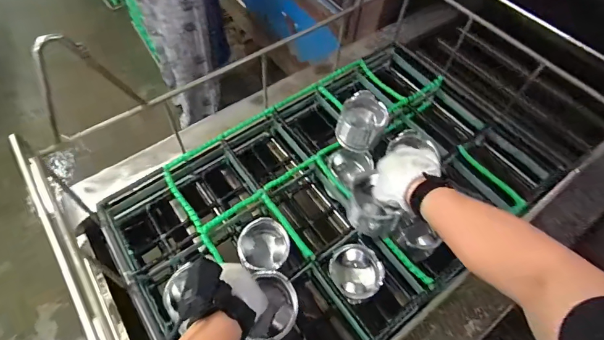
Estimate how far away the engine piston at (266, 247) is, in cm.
68.4
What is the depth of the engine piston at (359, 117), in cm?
75.5
